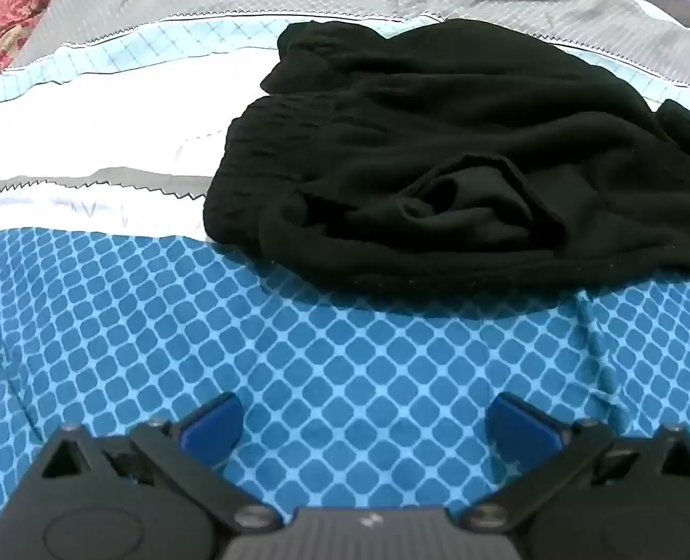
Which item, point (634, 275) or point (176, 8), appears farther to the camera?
point (176, 8)

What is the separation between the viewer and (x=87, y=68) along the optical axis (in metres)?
0.386

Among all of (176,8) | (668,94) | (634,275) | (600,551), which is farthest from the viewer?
(176,8)

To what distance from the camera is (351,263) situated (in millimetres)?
149

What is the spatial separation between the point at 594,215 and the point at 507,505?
15.5cm

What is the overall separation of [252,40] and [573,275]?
41.4 cm

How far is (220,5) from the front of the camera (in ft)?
1.374

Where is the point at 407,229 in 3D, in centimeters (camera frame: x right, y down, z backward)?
(2.3, -1.9, -14.6)

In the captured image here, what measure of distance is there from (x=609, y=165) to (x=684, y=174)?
0.064 meters

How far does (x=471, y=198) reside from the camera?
0.478 ft

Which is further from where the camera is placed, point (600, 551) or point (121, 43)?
point (121, 43)

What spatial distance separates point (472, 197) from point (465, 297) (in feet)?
0.132

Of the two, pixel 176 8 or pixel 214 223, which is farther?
pixel 176 8

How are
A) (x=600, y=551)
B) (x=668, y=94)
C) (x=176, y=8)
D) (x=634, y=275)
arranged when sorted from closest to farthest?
(x=600, y=551)
(x=634, y=275)
(x=668, y=94)
(x=176, y=8)

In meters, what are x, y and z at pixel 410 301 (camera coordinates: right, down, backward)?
(0.026, 0.009, -0.153)

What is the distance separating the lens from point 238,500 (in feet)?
0.205

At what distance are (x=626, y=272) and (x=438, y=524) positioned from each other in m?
0.154

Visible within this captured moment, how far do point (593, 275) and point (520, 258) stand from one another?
0.038m

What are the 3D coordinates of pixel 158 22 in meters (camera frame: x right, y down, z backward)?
(-0.254, -0.349, -0.405)

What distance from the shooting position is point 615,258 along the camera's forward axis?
14.8 centimetres

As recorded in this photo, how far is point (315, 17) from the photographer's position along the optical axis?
0.405 metres

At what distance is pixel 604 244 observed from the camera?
15.2 cm

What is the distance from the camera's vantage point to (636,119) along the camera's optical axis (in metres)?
0.172
